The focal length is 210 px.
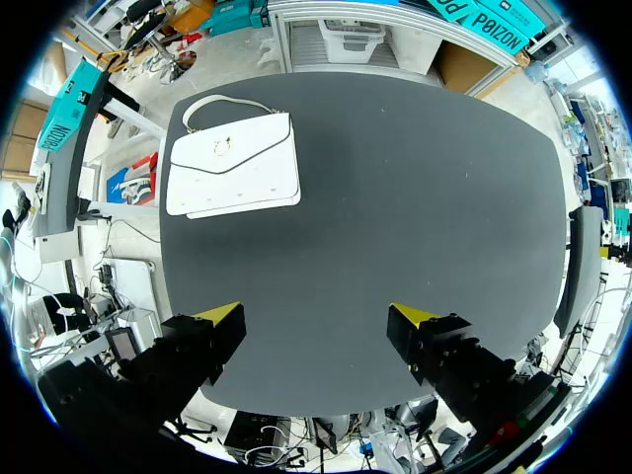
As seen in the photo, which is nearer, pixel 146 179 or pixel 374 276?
pixel 374 276

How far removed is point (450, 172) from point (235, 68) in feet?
4.60

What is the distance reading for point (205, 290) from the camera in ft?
1.04

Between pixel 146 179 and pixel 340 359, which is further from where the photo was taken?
pixel 146 179

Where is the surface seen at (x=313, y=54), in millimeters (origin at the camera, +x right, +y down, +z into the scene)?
(-13, -1061, 891)

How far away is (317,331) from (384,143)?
0.33 metres

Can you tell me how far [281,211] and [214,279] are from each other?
0.16 m

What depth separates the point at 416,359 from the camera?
2.88 inches

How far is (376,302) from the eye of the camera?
1.046 feet

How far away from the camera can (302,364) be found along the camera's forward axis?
325 mm

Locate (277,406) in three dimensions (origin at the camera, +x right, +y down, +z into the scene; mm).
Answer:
(-81, 369, 332)

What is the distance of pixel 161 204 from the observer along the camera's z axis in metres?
0.31

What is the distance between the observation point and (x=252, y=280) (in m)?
0.32

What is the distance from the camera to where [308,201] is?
311 mm

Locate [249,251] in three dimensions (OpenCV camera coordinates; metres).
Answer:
(-0.103, 0.025, 0.314)

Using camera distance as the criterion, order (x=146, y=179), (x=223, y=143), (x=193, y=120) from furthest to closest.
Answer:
1. (x=146, y=179)
2. (x=193, y=120)
3. (x=223, y=143)

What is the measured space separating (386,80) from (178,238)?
481 millimetres

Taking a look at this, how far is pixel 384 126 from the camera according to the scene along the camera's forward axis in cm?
30.5

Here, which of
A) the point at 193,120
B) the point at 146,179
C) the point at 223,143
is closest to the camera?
the point at 223,143

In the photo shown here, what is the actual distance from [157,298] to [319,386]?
1198mm

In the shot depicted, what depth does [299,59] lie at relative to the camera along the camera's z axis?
2.935 ft

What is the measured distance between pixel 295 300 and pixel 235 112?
0.34 meters
